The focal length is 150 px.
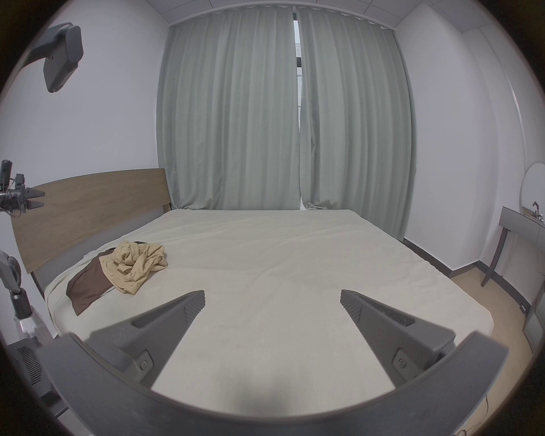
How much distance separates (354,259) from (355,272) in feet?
0.320

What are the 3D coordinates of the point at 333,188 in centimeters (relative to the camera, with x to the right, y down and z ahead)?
(61.0, -29.9, 137.8)

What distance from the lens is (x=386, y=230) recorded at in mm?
1437

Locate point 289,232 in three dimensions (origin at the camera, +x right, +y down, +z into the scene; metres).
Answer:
(0.111, 0.090, 0.918)

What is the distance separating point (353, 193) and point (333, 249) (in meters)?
0.972

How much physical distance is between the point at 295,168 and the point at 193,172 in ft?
3.424

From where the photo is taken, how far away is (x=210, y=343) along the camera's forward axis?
27.2 cm

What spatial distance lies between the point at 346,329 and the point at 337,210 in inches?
50.93

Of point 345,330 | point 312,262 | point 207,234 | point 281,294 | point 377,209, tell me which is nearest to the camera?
point 345,330

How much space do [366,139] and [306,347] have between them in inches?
65.30

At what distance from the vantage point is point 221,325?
0.325 metres

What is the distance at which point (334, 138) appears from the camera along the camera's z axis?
1208 mm

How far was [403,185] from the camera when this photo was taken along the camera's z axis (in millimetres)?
1267

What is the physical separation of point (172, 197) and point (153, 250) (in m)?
1.111

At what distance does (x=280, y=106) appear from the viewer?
3.832 ft

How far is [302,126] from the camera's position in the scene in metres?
1.215

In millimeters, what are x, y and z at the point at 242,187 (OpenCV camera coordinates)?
(-297, -307, 1437)

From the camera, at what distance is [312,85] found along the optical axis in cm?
106.6

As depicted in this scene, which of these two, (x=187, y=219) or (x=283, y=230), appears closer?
(x=283, y=230)

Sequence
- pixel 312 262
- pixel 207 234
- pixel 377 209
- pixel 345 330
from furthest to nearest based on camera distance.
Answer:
1. pixel 377 209
2. pixel 207 234
3. pixel 312 262
4. pixel 345 330

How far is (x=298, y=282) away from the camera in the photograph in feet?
1.595

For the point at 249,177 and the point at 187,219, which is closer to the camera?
the point at 187,219
